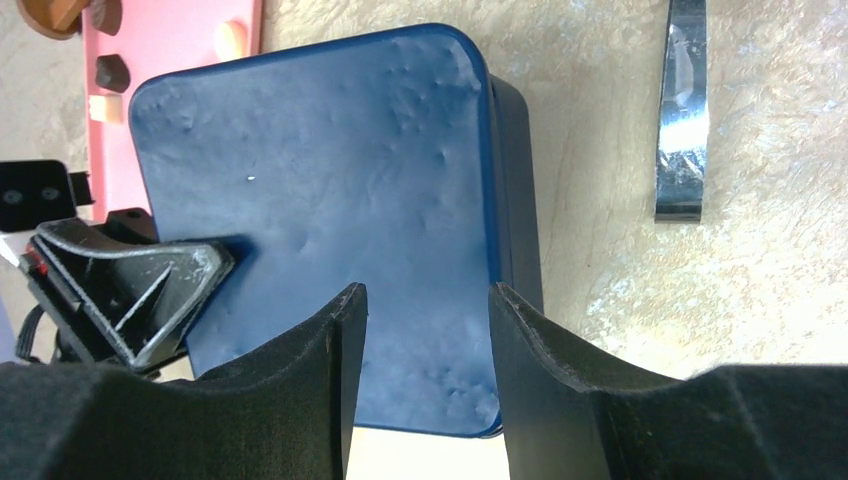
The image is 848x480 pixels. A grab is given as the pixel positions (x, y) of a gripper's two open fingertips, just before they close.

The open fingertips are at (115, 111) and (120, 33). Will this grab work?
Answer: No

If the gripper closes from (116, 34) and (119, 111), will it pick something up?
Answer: No

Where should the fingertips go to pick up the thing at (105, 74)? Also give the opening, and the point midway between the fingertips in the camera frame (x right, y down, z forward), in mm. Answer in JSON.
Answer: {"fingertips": [[102, 43], [133, 103]], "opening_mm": 67, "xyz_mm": [-289, -160, 394]}

